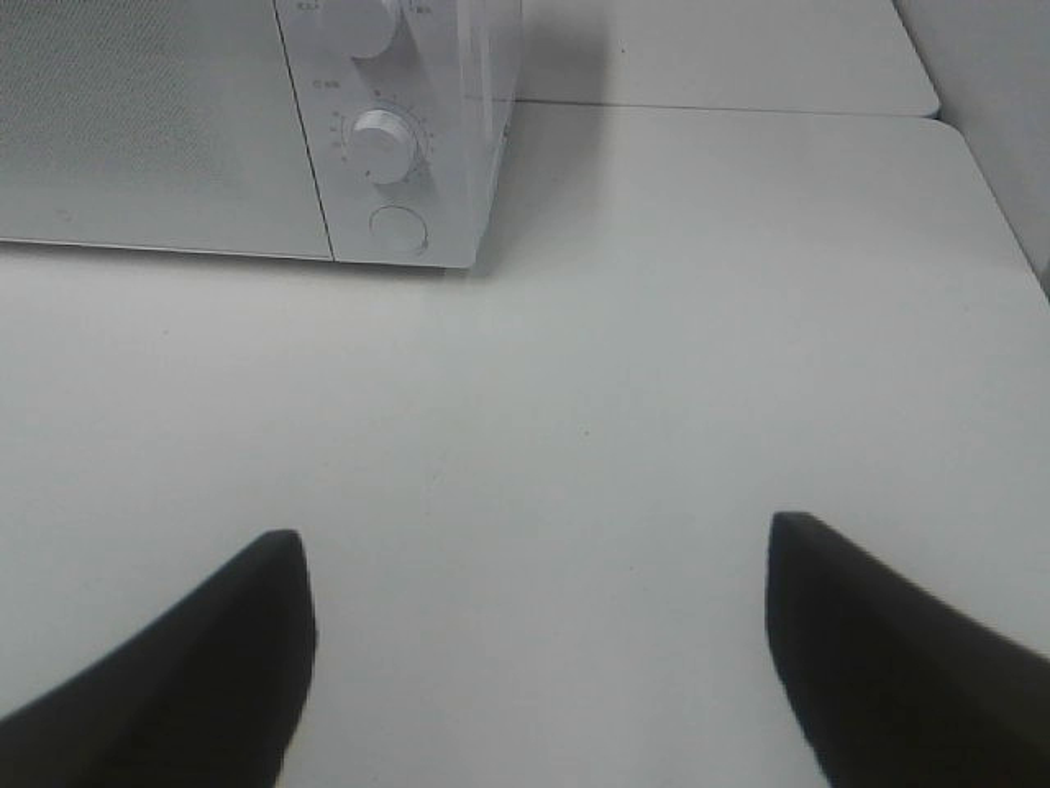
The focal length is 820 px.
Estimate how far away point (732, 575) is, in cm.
39.0
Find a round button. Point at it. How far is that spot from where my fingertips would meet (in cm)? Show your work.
Where the fingertips would meet: at (526, 577), depth: about 12.0 cm
Round button: at (399, 230), depth: about 50.6 cm
Ahead = object depth - fingertip depth = 50.6 - 12.0 = 38.6 cm
Right of the fingertips: about -7.8 cm
Down from the fingertips: about -11.4 cm
Total distance = sqrt(ahead^2 + right^2 + down^2) = sqrt(38.6^2 + (-7.8)^2 + (-11.4)^2) = 41.0 cm
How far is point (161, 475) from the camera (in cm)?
42.4
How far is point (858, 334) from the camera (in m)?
0.507
